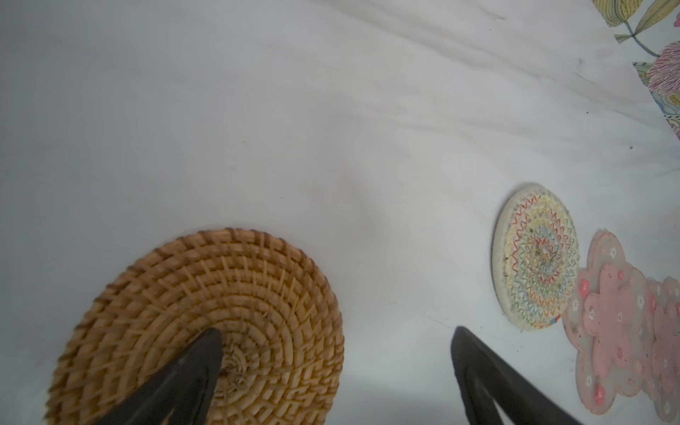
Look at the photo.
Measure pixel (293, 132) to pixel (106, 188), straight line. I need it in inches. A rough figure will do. That's roughly 3 in.
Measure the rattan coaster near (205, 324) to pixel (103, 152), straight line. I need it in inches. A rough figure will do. That's roughly 3 in.
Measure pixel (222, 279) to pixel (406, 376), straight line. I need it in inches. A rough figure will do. That's roughly 5 in.
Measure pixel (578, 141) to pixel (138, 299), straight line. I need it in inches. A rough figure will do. That's roughly 14 in.
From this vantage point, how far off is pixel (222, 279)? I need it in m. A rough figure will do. Approximately 0.10 m.
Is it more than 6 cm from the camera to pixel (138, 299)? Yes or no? Yes.
